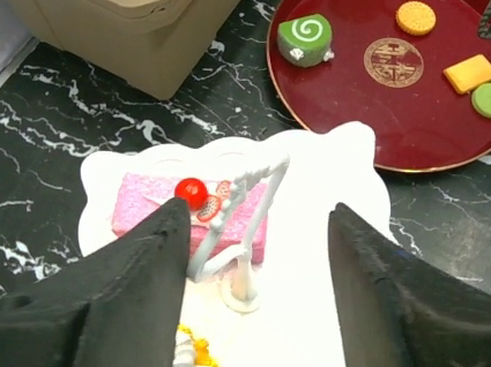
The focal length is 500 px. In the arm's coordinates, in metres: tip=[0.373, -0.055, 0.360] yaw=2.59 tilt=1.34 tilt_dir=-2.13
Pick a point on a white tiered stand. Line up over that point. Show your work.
White tiered stand: pixel (275, 342)
Where the gripper would land: (251, 271)
Offset right in the picture ≈ 0.011 m
Offset up in the picture ≈ -0.027 m
Picture right, in the arm's axes = (cos(yaw), sin(yaw)) = (cos(2.59), sin(2.59)) = (-0.852, 0.524)
Picture up, in the arm's axes = (-sin(yaw), cos(yaw)) = (-0.524, -0.852)
Move = offset right × picture right + offset up × picture up = 0.011 × (-0.852, 0.524) + (-0.027) × (-0.524, -0.852) = (0.005, 0.029) m
New position = tip + move = (0.373, -0.055) + (0.005, 0.029) = (0.378, -0.026) m
Length of the move = √(0.005² + 0.029²) = 0.029 m
Lined up to begin with (within 0.02 m)? 0.029 ≥ 0.02, so no
